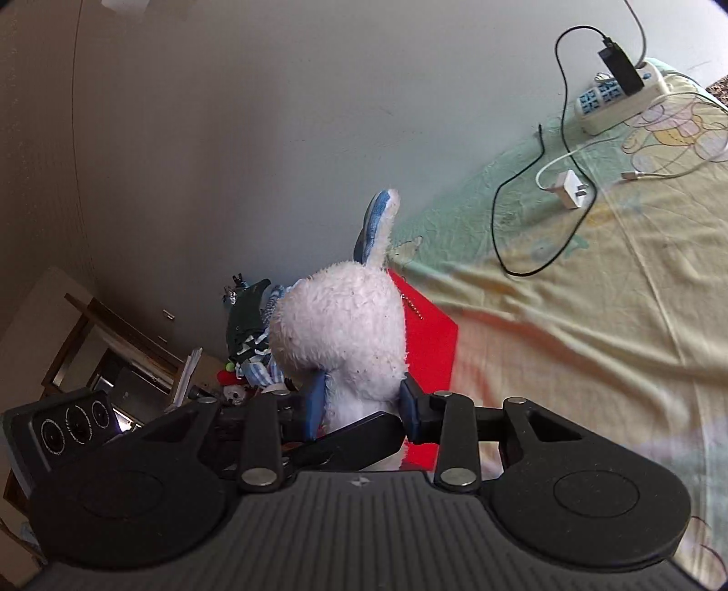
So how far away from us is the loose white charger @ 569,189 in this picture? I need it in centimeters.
34.4
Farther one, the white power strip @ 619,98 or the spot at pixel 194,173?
spot at pixel 194,173
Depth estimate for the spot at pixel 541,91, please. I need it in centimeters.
48.0
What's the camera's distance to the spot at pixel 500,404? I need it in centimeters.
30.6
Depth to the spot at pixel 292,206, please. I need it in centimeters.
89.8
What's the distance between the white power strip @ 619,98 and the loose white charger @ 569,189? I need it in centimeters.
18.7
